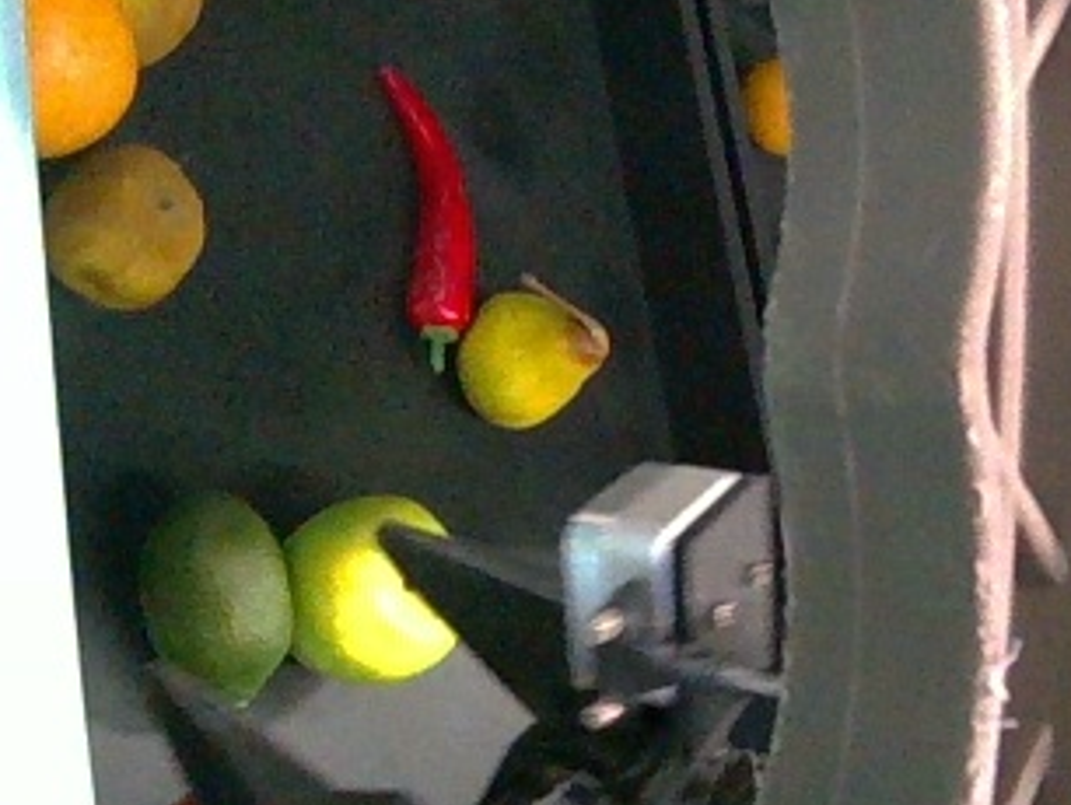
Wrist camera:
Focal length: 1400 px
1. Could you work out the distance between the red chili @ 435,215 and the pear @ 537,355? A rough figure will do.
9 centimetres.
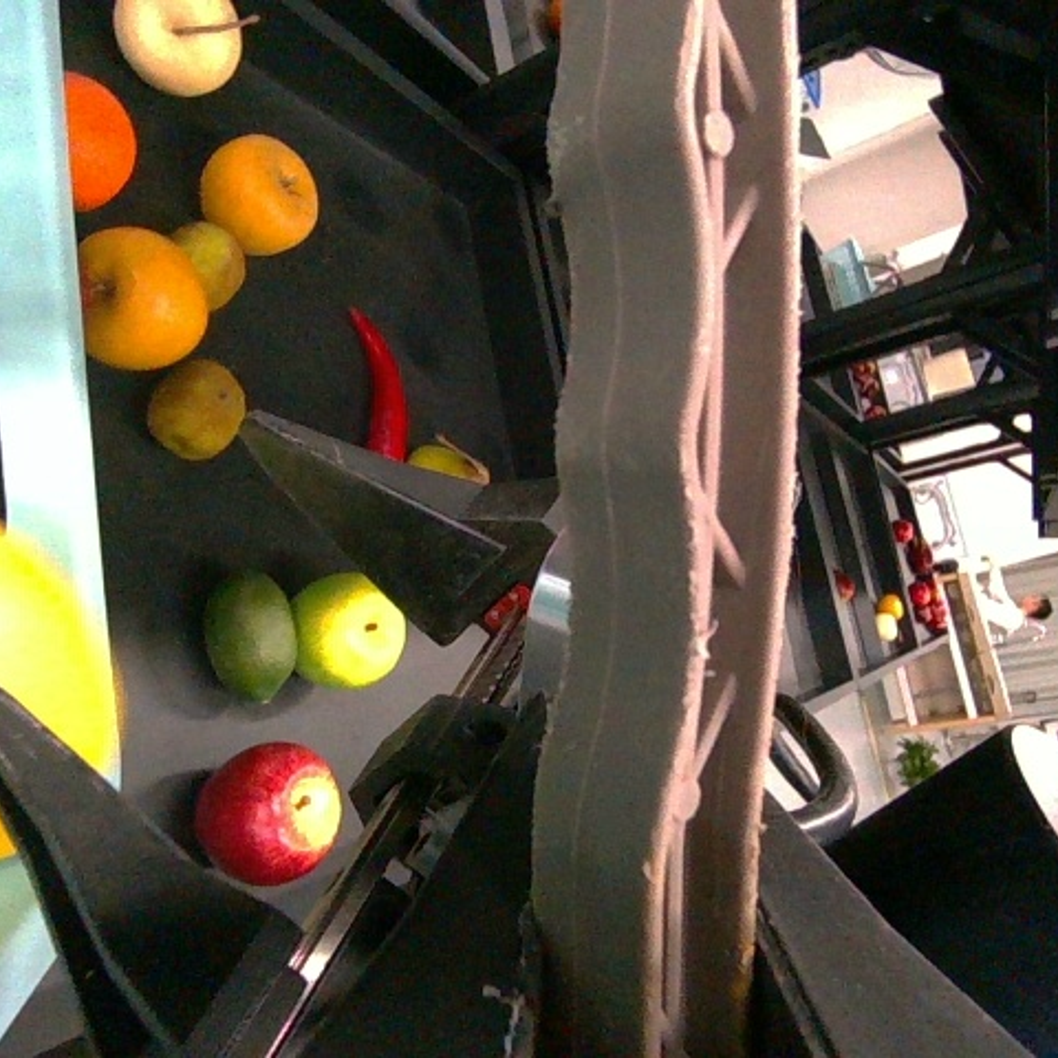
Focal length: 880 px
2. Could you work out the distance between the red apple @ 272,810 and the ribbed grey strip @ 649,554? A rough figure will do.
47 centimetres.
